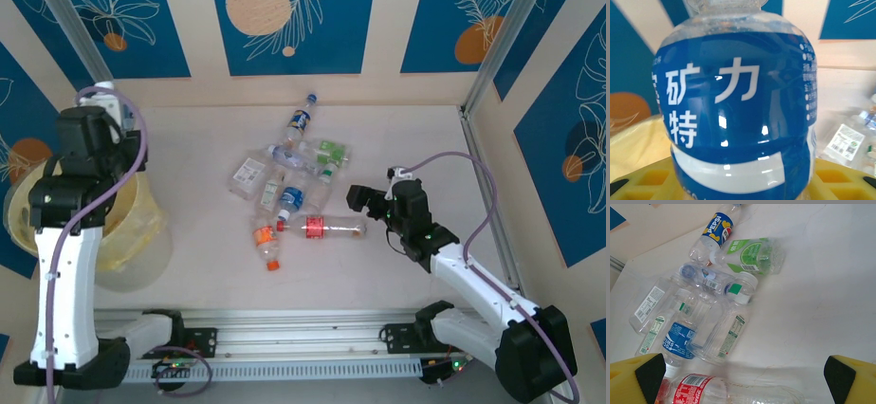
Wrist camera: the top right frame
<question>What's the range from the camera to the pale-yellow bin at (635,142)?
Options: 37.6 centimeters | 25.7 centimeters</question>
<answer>25.7 centimeters</answer>
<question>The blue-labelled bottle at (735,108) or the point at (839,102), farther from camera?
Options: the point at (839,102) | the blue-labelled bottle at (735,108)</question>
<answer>the point at (839,102)</answer>
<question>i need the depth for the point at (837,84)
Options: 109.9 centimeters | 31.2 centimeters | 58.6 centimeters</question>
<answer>58.6 centimeters</answer>
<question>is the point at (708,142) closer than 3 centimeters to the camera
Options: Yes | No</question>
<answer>No</answer>
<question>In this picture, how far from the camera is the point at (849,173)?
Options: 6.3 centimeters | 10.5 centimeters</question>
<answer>6.3 centimeters</answer>
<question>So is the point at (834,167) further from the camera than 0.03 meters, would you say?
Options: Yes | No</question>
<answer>Yes</answer>
